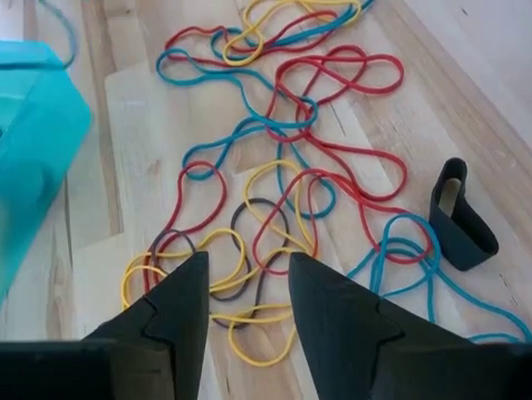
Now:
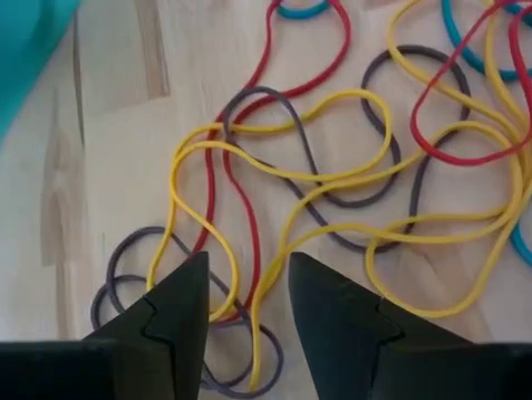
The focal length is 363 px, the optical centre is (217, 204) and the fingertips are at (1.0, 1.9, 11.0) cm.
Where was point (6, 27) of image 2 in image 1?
[25, 192]
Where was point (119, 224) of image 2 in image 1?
[94, 318]
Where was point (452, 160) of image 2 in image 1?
[276, 272]
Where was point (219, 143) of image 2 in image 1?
[150, 267]
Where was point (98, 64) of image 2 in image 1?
[81, 210]
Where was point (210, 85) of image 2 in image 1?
[146, 225]
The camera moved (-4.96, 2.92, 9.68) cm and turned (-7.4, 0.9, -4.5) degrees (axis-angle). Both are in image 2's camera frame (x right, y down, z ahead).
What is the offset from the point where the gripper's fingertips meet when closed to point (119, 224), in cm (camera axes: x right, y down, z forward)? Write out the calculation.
Same point in image 1: (94, 318)
Lens distortion: small
Corrected for the turn = (94, 318) rotated by (7.4, -0.9, 4.5) degrees = (85, 259)
Parallax in y = 259 - 224 = 35 px
Pixels from centre = 259 - 204 = 55 px
Depth = (focal length * move down - pixels from centre * move ahead) / parallax = (363 * 2.92 - 55 * 9.68) / 35 = (1059.96 - 532.4) / 35 = 527.56 / 35 = 15.1 cm
Right of the camera = (x - centre x) * depth / focal length = (119 - 217) * 15.1 / 363 = -4.1 cm
Down from the camera = (y - centre y) * depth / focal length = (224 - 204) * 15.1 / 363 = 0.8 cm
Offset = (right, down, depth) - fingertips = (-4.1, 0.8, 15.1) - (1.0, 1.9, 11.0) = (-5.1, -1.1, 4.1) cm
Between the fingers? no
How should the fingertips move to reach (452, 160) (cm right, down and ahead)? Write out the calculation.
Same point in image 1: (276, 272)
Lens distortion: small
Corrected for the turn = (276, 272) rotated by (7.4, -0.9, 4.5) degrees = (266, 228)
Parallax in x = 266 - 452 = -186 px
Pixels from centre = 266 - 217 = 49 px
Depth = (focal length * move right - pixels from centre * move ahead) / parallax = (363 * (-4.96) - 49 * 9.68) / (-186) = (-1800.48 - 474.32) / (-186) = -2274.8 / (-186) = 12.2 cm
Right of the camera = (x - centre x) * depth / focal length = (452 - 217) * 12.2 / 363 = 7.9 cm
Down from the camera = (y - centre y) * depth / focal length = (160 - 204) * 12.2 / 363 = -1.5 cm
Offset = (right, down, depth) - fingertips = (7.9, -1.5, 12.2) - (1.0, 1.9, 11.0) = (6.9, -3.4, 1.2) cm
Between the fingers? no
